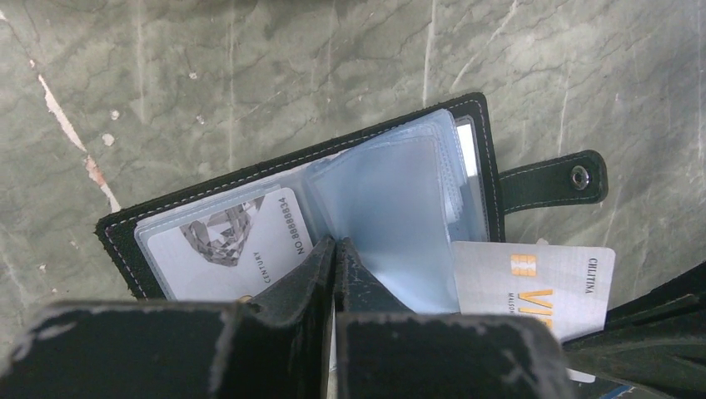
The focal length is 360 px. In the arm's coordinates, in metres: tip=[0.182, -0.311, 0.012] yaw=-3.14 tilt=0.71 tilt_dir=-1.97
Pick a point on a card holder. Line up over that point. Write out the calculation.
Card holder: at (283, 170)
Spot straight below the gripper: (332, 238)
Offset right in the image ~ -0.021 m
Offset up in the image ~ 0.031 m
Image right, in the arm's axes = (cos(yaw), sin(yaw)) = (cos(-3.14), sin(-3.14)) = (-1.000, -0.002)
Image up, in the arm's axes = (-sin(yaw), cos(yaw)) = (0.002, -1.000)
Move = offset right * image right + offset up * image up = -0.021 * (-1.000, -0.002) + 0.031 * (0.002, -1.000) = (0.021, -0.031) m
Goal = tip + move = (0.182, -0.311) + (0.021, -0.031) = (0.203, -0.342) m
Length of the move = sqrt(0.021**2 + (-0.031)**2) = 0.037 m
Lined up to begin with (within 0.02 m)? 0.037 >= 0.02, so no
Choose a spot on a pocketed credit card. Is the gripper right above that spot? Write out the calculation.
Pocketed credit card: at (224, 248)
Spot straight below the gripper: (332, 238)
Offset right in the image ~ -0.045 m
Offset up in the image ~ 0.001 m
Image right, in the arm's axes = (cos(yaw), sin(yaw)) = (cos(-3.14), sin(-3.14)) = (-1.000, -0.002)
Image up, in the arm's axes = (-sin(yaw), cos(yaw)) = (0.002, -1.000)
Move = offset right * image right + offset up * image up = -0.045 * (-1.000, -0.002) + 0.001 * (0.002, -1.000) = (0.045, -0.001) m
Goal = tip + move = (0.182, -0.311) + (0.045, -0.001) = (0.227, -0.312) m
Length of the move = sqrt(0.045**2 + (-0.001)**2) = 0.045 m
Lined up (within 0.02 m)? 0.045 >= 0.02, so no
